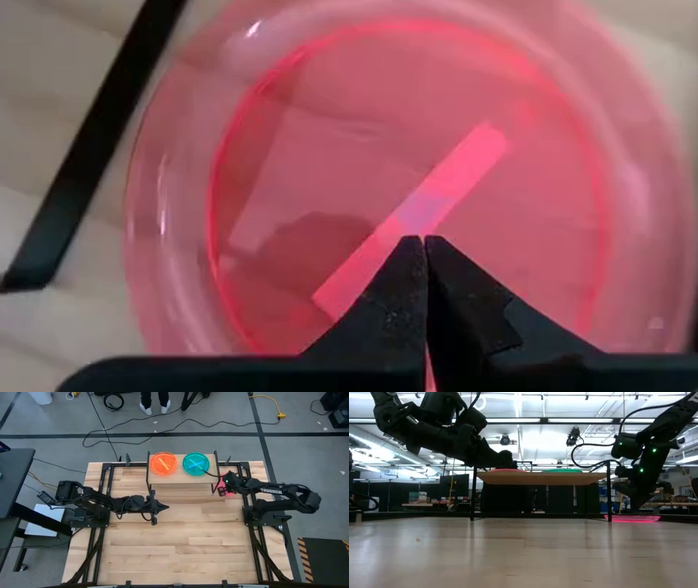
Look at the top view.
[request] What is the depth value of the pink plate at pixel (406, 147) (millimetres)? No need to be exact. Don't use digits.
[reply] One hundred fifty-one millimetres
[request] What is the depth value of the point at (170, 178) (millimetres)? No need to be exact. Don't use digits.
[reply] One hundred forty-six millimetres
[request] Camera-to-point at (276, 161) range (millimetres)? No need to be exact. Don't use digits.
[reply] One hundred forty-nine millimetres
